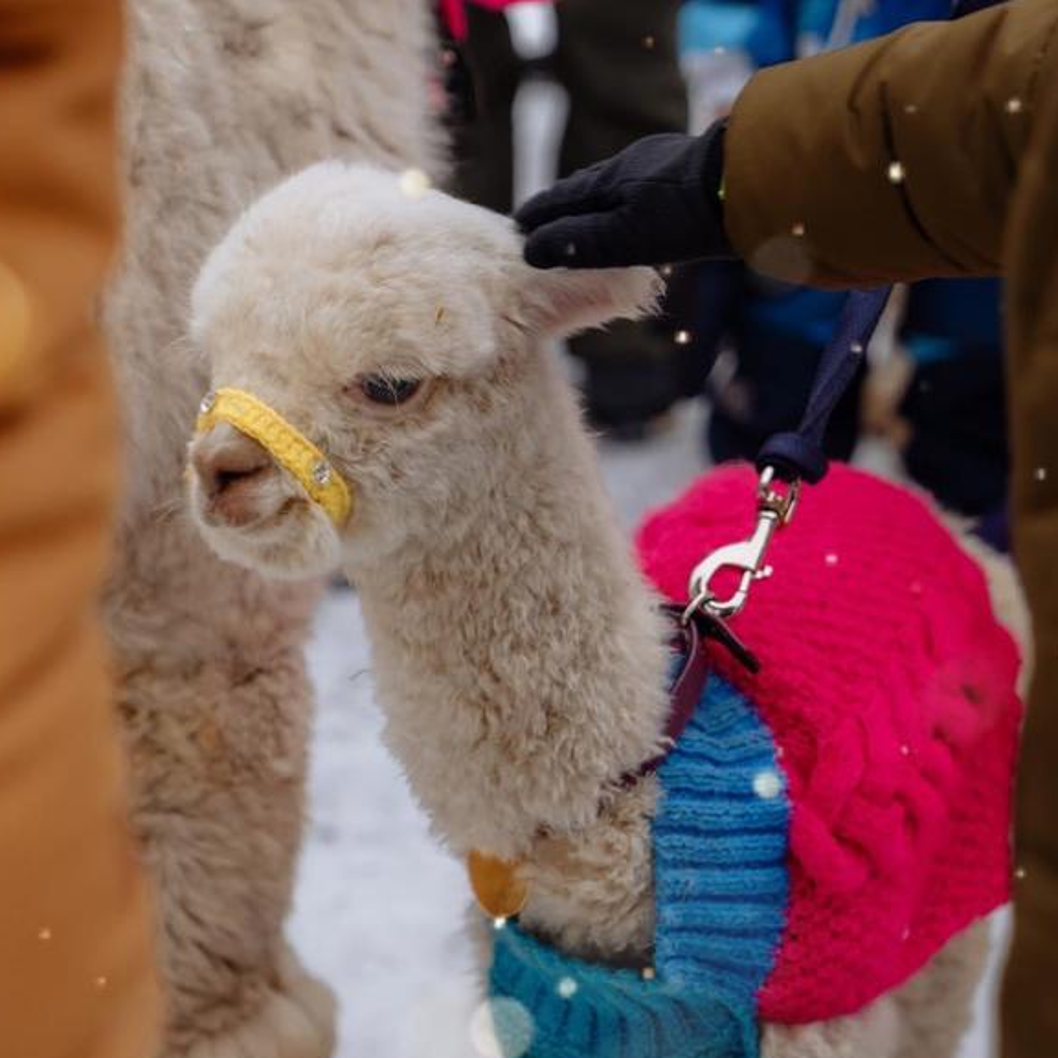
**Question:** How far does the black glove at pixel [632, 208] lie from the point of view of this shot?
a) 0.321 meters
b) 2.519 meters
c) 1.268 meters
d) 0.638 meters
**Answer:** c

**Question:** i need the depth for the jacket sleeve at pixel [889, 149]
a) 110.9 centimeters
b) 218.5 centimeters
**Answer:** a

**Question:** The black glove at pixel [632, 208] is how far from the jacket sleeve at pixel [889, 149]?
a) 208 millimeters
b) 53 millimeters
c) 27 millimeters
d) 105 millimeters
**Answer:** a

